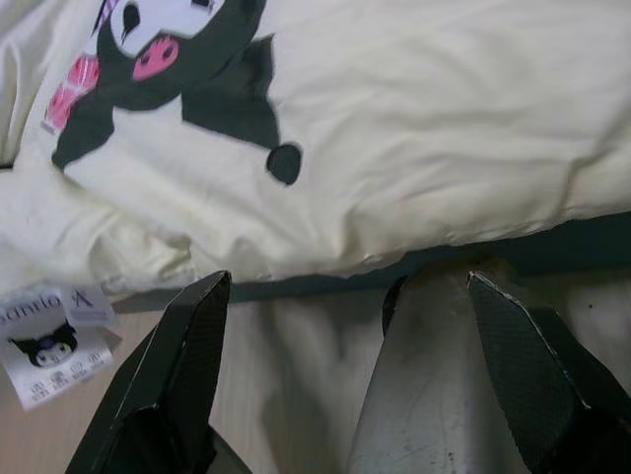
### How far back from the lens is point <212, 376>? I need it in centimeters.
About 9.0 centimeters from the camera.

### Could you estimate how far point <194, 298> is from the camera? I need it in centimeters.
Close to 8.9 centimeters.

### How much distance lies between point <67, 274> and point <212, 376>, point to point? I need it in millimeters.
Roughly 243 millimeters in a straight line.

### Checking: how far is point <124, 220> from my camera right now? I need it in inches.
Somewhere near 9.8 inches.

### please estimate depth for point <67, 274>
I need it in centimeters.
I'd say 27.9 centimeters.

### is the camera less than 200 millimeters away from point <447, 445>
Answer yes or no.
yes

